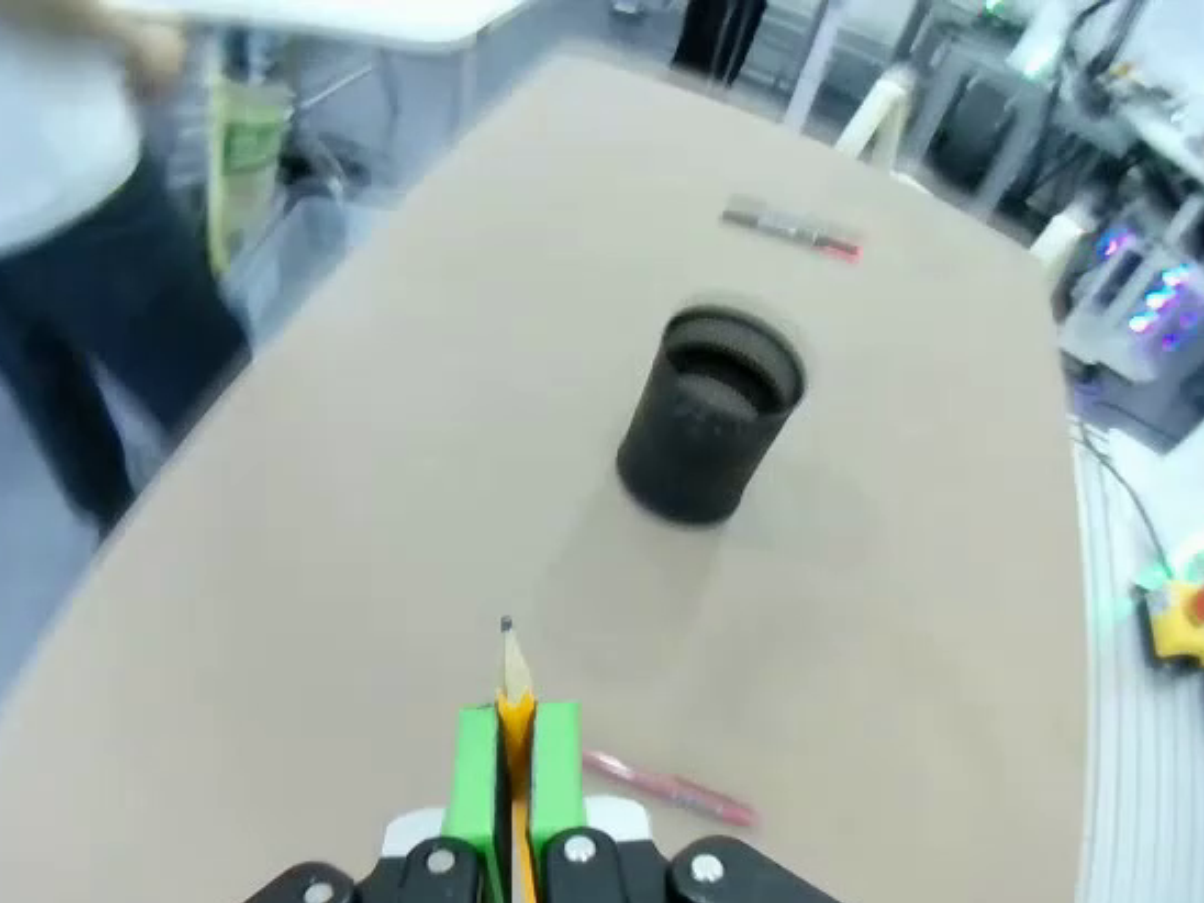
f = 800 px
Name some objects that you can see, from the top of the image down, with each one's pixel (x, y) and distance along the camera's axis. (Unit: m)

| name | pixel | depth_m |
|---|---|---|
| black mesh pen holder | [719, 387] | 0.457 |
| pink pen | [693, 796] | 0.378 |

